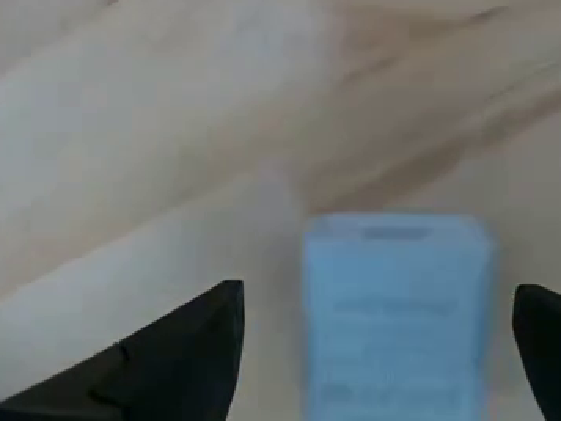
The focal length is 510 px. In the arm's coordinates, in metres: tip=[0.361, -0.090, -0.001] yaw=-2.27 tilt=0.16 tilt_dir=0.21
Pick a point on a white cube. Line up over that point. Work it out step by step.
White cube: at (398, 335)
Going straight down, the gripper lands at: (383, 302)
Gap right in the image: about 0.004 m
Gap up in the image: about 0.000 m
Image right, in the arm's axes = (cos(yaw), sin(yaw)) = (cos(-2.27), sin(-2.27)) = (-0.644, -0.765)
Image up, in the arm's axes = (-sin(yaw), cos(yaw)) = (0.765, -0.644)
Move = gap right * image right + gap up * image up = 0.004 * (-0.644, -0.765) + 0.000 * (0.765, -0.644) = (-0.003, -0.003) m
Target = tip + move = (0.361, -0.090) + (-0.003, -0.003) = (0.358, -0.093) m
Length of the move = sqrt((-0.003)^2 + (-0.003)^2) = 0.004 m
Lined up before moving (within 0.02 m)? 0.004 < 0.02, so yes
